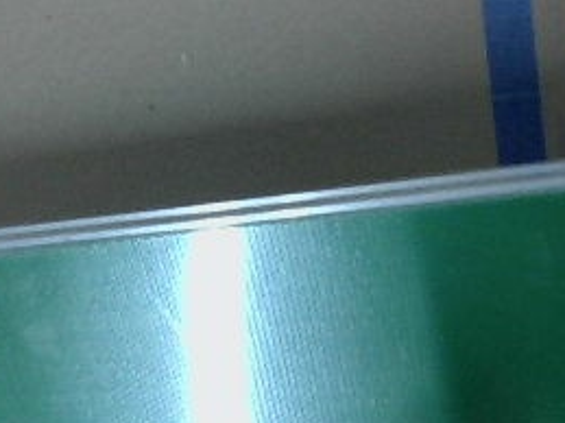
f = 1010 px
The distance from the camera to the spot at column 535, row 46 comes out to 20.2 cm.
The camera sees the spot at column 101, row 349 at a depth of 17.1 cm.
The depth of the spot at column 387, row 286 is 15.2 cm.
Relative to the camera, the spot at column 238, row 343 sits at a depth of 16.2 cm.
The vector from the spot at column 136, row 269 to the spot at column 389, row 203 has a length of 4.4 cm.
